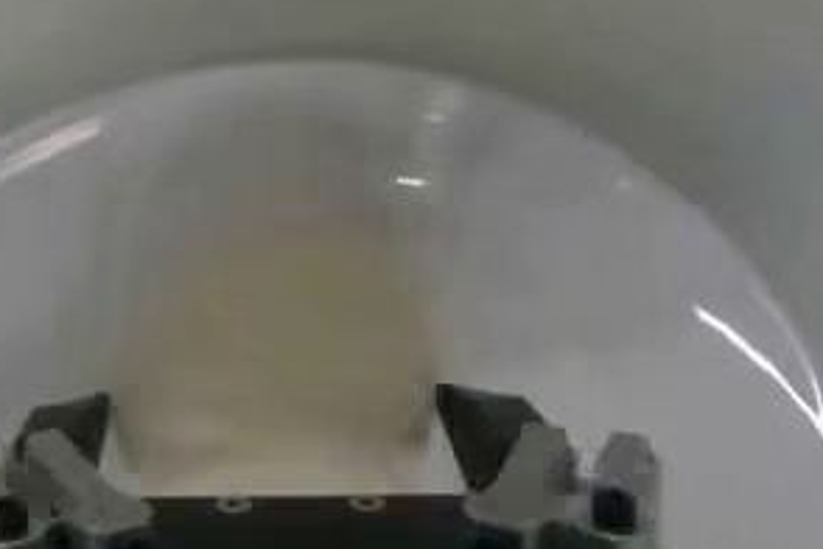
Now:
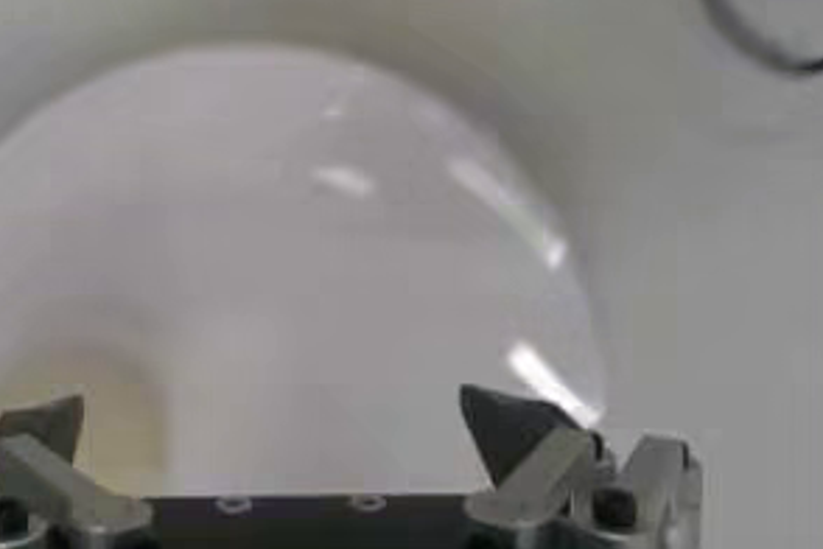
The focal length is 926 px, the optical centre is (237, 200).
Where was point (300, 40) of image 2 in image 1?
[304, 46]
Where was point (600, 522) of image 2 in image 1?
on the gripper
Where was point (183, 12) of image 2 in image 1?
[102, 29]
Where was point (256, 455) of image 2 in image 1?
out of view
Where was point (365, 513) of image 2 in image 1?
on the gripper
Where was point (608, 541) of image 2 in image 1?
on the gripper
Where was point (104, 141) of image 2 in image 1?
out of view
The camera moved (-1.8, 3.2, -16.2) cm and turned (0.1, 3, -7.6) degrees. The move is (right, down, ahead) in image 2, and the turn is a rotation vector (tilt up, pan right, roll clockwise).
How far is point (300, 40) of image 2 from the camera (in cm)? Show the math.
Match in image 1: (304, 46)
Lens distortion: small
Without the rotation = (304, 46) rotated by (-0.1, -3, 7.6) degrees = (275, 55)
Parallax in x = 275 - 300 = -25 px
Pixels from centre = 275 - 237 = 38 px
Depth = (focal length * move right - pixels from centre * move ahead) / parallax = (926 * (-1.8) - 38 * (-16.2)) / (-25) = (-1666.8 - (-615.6)) / (-25) = -1051.2 / (-25) = 42.0 cm
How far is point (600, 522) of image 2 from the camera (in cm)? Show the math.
Match in image 1: it moves with the camera, so can't triangulate
Depth: about 15.3 cm
